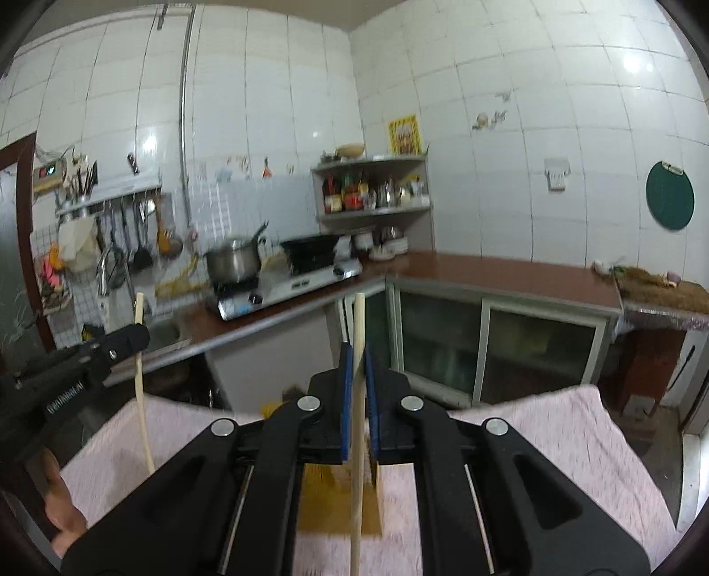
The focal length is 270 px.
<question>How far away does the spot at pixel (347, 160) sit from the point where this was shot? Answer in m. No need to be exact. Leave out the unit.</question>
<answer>1.5</answer>
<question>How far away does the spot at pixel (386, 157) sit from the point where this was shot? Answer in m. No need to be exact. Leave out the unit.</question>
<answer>1.5</answer>
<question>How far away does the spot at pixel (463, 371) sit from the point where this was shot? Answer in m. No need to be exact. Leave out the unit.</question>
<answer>1.2</answer>
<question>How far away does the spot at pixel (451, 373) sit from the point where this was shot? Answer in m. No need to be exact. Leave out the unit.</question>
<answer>1.3</answer>
